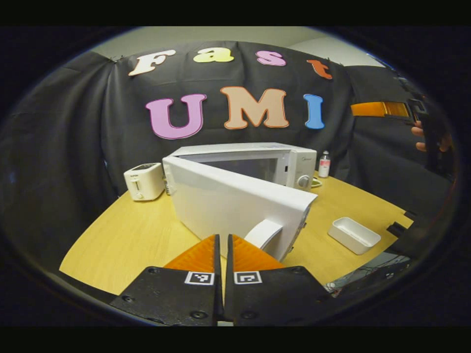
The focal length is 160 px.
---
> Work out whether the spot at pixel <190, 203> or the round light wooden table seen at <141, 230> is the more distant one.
The round light wooden table seen at <141, 230>.
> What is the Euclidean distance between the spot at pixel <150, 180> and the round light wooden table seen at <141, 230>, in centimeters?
25.3 cm.
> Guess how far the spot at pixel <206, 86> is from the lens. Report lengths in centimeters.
66.5 cm.
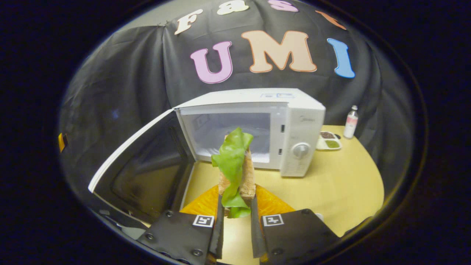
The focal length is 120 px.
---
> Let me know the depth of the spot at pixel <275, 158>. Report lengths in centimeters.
34.7 cm.
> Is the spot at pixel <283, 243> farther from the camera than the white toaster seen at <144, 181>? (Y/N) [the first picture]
N.
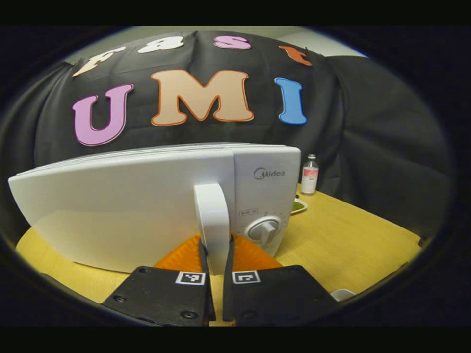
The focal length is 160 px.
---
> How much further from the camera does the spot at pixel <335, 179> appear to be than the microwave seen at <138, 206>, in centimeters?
61.9 cm.
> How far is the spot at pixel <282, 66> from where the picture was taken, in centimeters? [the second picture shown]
49.7 cm.
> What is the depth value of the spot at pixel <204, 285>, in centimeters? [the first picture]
6.1 cm.
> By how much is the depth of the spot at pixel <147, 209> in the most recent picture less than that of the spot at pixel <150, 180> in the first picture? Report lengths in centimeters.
43.2 cm.
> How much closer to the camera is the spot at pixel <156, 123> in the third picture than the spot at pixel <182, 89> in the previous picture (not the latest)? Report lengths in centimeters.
21.6 cm.
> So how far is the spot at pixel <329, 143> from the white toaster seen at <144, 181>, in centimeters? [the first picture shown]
103.3 cm.
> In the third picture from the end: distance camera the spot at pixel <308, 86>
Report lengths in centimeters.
73.4 cm.
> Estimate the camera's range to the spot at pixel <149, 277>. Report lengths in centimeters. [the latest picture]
5.7 cm.
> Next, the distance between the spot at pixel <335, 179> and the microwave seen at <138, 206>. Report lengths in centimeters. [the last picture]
88.6 cm.
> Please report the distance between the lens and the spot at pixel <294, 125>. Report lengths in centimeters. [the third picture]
65.7 cm.
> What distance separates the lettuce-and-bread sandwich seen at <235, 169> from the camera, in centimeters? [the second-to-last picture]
10.7 cm.
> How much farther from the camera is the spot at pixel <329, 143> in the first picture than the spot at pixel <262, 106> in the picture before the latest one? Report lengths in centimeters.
58.8 cm.
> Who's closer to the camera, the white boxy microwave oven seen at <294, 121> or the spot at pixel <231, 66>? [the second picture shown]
The white boxy microwave oven seen at <294, 121>.
